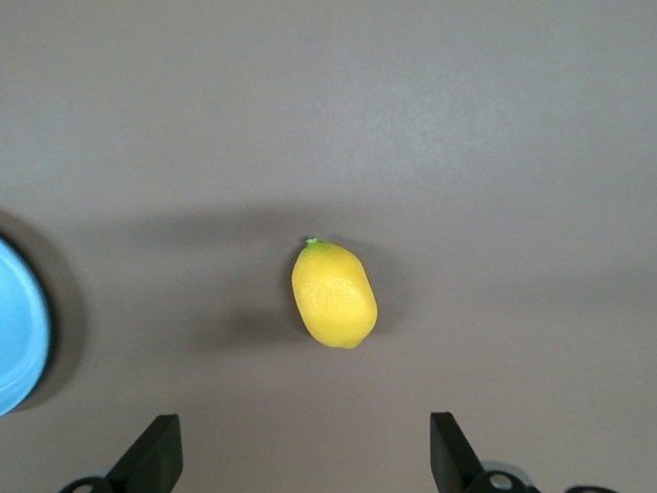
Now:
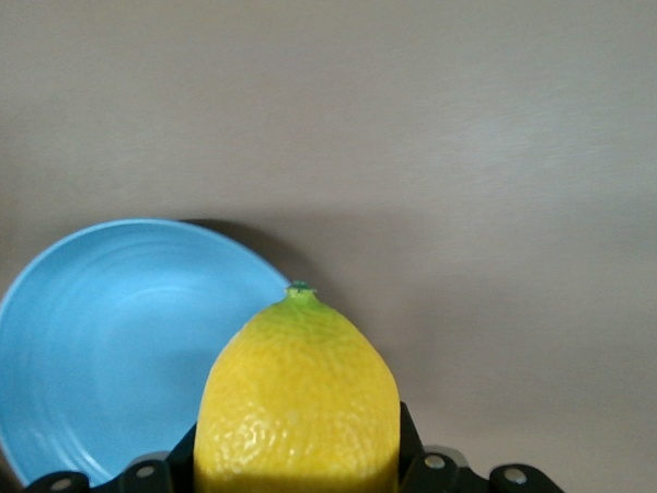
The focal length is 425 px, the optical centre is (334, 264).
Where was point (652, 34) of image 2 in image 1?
[207, 73]
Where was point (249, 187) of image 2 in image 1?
out of view
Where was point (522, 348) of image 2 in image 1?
[172, 270]
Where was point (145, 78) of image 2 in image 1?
out of view
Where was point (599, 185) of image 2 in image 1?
[196, 165]
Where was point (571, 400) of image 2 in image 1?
[207, 300]
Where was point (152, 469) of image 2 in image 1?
on the gripper
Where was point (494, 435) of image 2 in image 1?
[167, 326]
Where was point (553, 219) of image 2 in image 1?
[174, 187]
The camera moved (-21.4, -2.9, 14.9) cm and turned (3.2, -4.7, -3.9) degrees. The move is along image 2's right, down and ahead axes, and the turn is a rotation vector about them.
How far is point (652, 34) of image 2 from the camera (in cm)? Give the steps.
In image 1: (207, 73)
Lens distortion: small
With the camera's turn undone = (207, 73) rotated by (-3.2, 4.7, 3.9) degrees = (258, 98)
Parallax in x = 258 - 652 = -394 px
Pixels from centre = 258 - 334 = -76 px
Depth = (focal length × move right - pixels from centre × move ahead) / parallax = (425 × (-21.4) - (-76) × 14.9) / (-394) = (-9095 - (-1132.4)) / (-394) = -7962.6 / (-394) = 20.2 cm
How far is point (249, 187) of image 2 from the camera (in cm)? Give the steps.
In image 1: out of view, so can't triangulate
Depth by eye ≈ 23.4 cm
